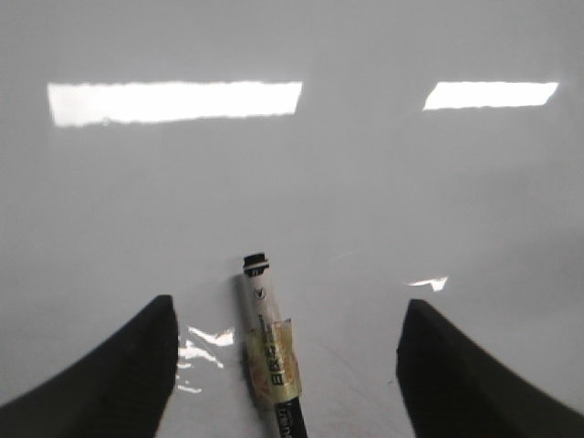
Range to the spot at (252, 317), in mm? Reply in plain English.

The distance between the lens and the spot at (252, 317) is 261 mm.

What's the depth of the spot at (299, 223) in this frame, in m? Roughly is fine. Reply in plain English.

Measured from the camera, the spot at (299, 223) is 0.29 m away.

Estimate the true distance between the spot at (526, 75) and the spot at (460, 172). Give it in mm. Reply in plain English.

Measured point to point, the spot at (526, 75) and the spot at (460, 172) are 131 mm apart.

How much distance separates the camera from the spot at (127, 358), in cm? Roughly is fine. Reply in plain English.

From where the picture was taken, the spot at (127, 358) is about 8 cm away.

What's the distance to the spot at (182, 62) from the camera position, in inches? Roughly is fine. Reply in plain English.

The range from the camera to the spot at (182, 62) is 11 in.

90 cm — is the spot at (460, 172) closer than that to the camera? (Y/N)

Y.

